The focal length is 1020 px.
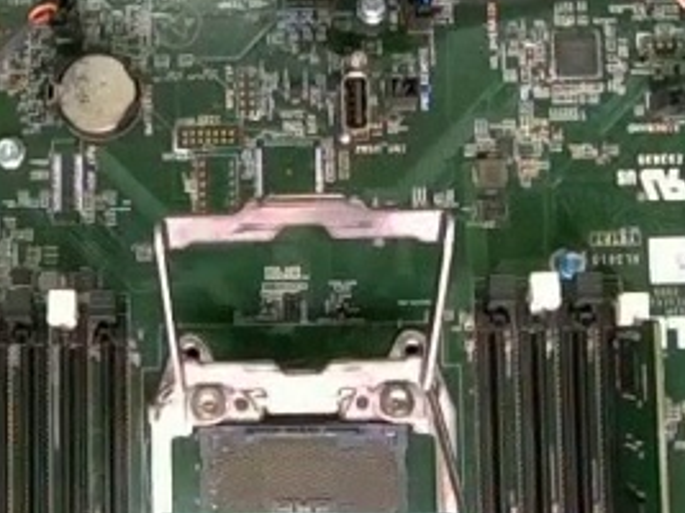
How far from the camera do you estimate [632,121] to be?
26.6cm

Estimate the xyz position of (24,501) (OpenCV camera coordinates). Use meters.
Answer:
(-0.080, 0.062, 0.251)

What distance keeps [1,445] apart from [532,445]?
132 mm

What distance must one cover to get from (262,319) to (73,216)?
5.5cm

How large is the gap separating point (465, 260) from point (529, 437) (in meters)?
0.046

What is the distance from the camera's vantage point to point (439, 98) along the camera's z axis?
0.263 m

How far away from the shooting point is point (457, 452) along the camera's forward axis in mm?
258

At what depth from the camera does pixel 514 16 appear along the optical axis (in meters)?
0.265

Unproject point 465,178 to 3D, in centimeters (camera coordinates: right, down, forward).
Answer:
(3.1, -2.0, 26.3)

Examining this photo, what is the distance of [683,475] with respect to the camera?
26.5 centimetres

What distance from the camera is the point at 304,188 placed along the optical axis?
26.0 cm

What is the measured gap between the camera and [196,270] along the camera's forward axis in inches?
10.13

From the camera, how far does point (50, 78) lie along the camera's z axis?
25.6cm

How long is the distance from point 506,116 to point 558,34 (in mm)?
25
